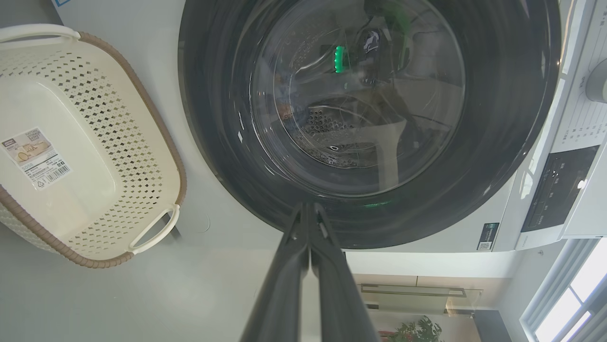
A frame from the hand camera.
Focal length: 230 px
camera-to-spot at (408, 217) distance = 0.364 m
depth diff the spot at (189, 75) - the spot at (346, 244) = -0.091 m
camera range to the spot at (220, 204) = 0.481 m
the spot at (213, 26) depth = 0.279 m
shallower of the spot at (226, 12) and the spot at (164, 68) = the spot at (226, 12)
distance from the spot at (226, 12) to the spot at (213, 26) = 0.024 m
